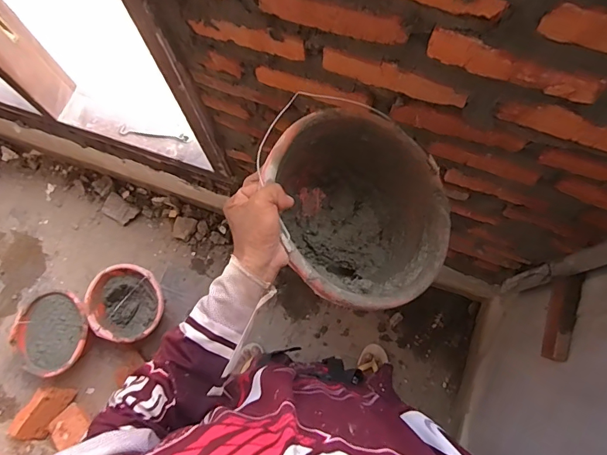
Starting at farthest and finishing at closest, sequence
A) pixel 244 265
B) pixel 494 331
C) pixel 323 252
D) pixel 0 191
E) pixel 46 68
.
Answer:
1. pixel 0 191
2. pixel 494 331
3. pixel 46 68
4. pixel 323 252
5. pixel 244 265

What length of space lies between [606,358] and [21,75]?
4.736 ft

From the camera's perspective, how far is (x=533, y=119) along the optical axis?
20.99 inches

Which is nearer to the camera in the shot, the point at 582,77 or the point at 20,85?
the point at 582,77

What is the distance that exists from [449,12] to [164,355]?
0.462m

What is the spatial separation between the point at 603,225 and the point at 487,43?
460mm

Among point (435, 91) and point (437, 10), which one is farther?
point (435, 91)

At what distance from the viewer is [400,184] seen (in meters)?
0.607

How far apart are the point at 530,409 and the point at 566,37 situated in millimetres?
822

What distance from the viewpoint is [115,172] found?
1.689 meters

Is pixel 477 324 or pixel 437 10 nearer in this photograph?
pixel 437 10

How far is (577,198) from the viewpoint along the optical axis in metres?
0.688

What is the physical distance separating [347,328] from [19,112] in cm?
136.5

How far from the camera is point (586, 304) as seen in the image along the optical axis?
84.2 cm

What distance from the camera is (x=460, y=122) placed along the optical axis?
60.2 centimetres

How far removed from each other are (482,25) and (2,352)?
183.1 cm

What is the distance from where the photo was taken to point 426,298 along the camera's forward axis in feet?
4.871

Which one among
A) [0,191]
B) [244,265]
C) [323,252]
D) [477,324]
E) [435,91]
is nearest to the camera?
[244,265]

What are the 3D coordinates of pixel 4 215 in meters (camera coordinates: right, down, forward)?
(-1.234, -0.048, 1.735)

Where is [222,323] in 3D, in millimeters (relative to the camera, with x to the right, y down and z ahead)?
(-84, 99, 434)

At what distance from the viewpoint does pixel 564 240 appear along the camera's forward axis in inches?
32.34

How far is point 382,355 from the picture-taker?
4.783ft

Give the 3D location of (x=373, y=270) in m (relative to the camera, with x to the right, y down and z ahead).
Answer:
(0.102, 0.062, 0.612)
